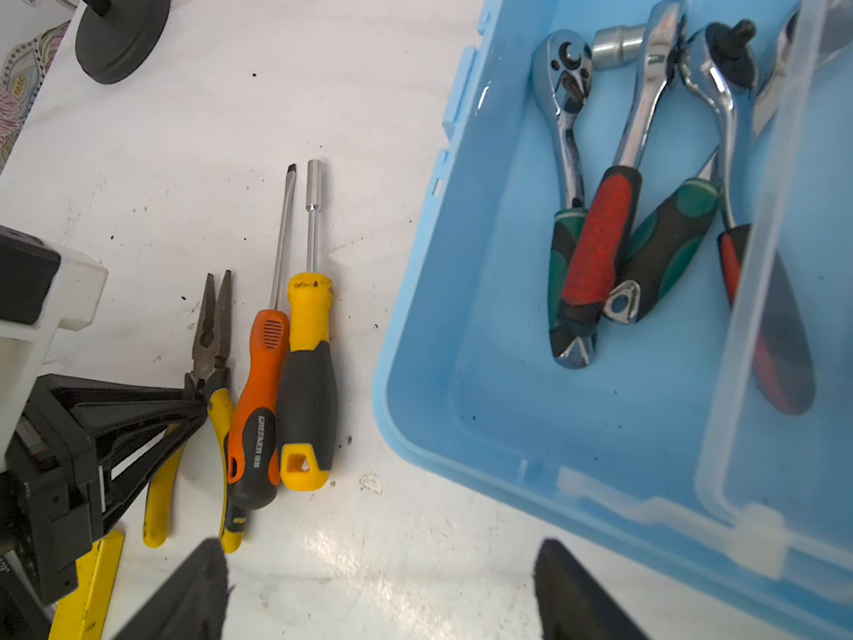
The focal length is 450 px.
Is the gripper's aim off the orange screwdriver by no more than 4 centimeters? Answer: no
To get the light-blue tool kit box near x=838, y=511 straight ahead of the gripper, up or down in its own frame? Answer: down
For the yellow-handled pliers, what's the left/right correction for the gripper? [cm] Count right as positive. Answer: -10.1
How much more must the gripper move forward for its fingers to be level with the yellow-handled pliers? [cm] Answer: 17.1
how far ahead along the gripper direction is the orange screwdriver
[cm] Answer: 11.9
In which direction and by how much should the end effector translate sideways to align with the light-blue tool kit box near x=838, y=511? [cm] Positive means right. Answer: 16.4
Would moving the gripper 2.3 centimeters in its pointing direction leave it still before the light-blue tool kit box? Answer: yes
